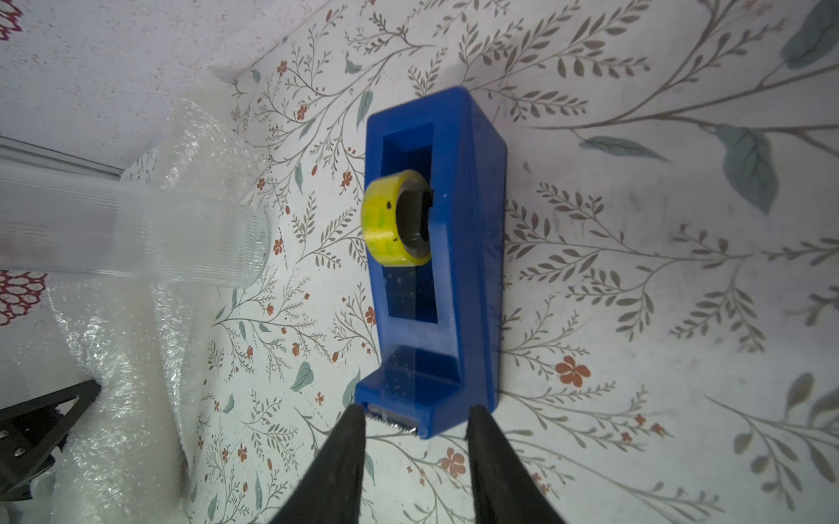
**Question:** Should the end effector go left or right so it's aligned with the blue tape dispenser seen at 453,272? Format: JSON
**Answer:** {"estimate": "right"}

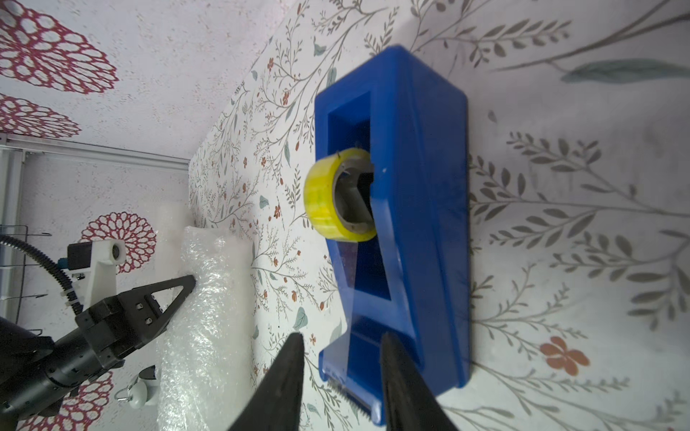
**Question:** Should the end effector go left or right so it's aligned with the blue plastic tape dispenser seen at 421,187? Format: JSON
**Answer:** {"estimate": "right"}

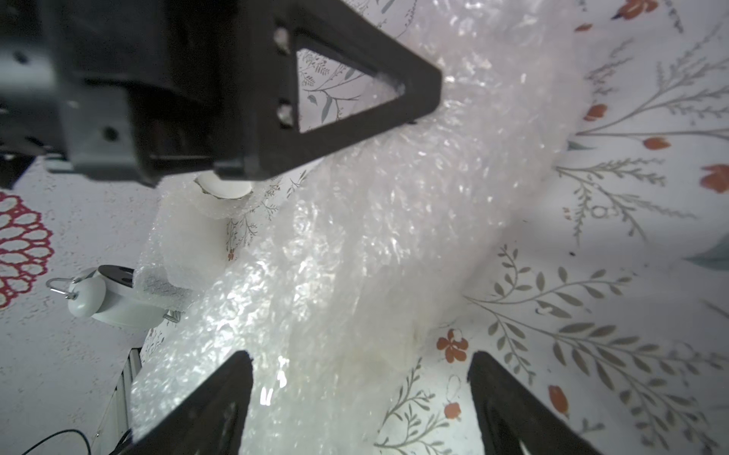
**Question:** Should the end effector go left or right so it's aligned with the white vase seen at 227,190? Format: JSON
**Answer:** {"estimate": "left"}

